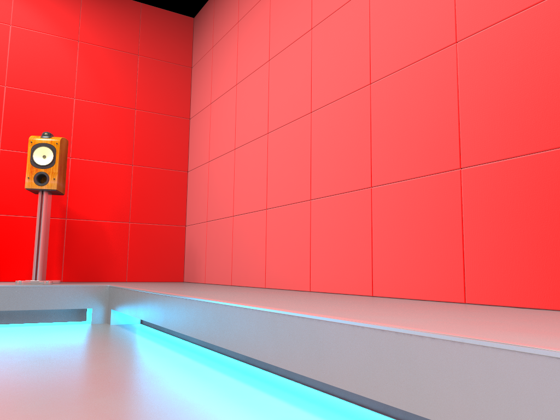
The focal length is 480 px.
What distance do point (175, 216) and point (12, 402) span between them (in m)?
3.09

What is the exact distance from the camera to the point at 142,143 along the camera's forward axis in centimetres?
425

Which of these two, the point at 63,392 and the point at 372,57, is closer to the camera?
the point at 63,392

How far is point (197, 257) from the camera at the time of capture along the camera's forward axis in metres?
4.07

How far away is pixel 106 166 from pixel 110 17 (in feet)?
4.34

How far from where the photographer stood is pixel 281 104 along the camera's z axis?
9.96 ft

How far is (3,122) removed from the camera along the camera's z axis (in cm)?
372

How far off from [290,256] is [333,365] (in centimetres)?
170

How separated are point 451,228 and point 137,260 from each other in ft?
9.77

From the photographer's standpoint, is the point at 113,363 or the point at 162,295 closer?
the point at 113,363

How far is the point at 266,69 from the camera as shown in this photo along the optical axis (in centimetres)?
326

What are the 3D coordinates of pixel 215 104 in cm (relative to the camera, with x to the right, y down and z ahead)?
(-53, -87, 400)

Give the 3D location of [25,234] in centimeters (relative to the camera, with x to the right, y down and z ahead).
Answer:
(-195, 19, 372)

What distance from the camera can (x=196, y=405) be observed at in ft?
4.25

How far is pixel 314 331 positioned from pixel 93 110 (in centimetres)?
351

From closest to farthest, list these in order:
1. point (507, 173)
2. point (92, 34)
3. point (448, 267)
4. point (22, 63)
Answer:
point (507, 173) → point (448, 267) → point (22, 63) → point (92, 34)

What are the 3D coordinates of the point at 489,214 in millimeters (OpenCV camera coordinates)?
(736, 14, 1702)

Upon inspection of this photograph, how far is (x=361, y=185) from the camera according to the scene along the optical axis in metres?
2.32

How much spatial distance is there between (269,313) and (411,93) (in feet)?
3.97

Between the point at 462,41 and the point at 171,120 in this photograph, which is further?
the point at 171,120

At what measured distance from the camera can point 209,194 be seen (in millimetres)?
3960

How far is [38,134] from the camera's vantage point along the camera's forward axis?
384 centimetres

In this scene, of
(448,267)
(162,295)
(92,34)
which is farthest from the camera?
(92,34)
